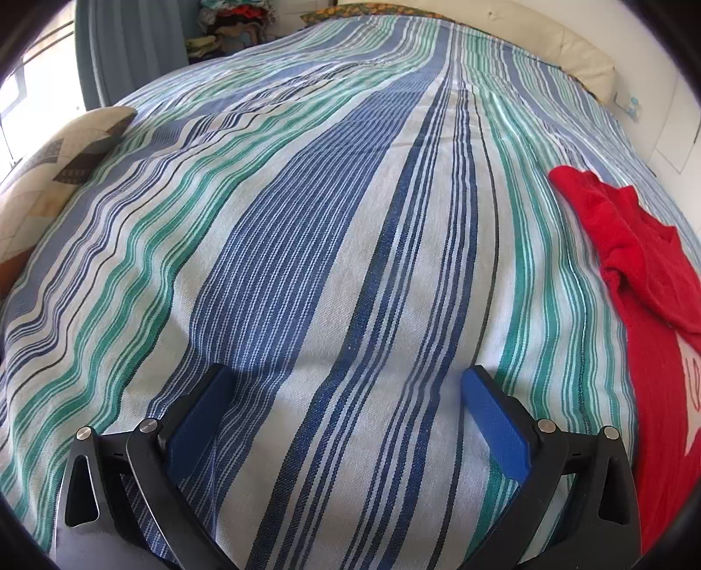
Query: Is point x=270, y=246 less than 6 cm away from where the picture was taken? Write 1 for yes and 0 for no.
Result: 0
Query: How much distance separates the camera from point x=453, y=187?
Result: Around 14.5 cm.
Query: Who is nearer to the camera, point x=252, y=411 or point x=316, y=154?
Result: Point x=252, y=411.
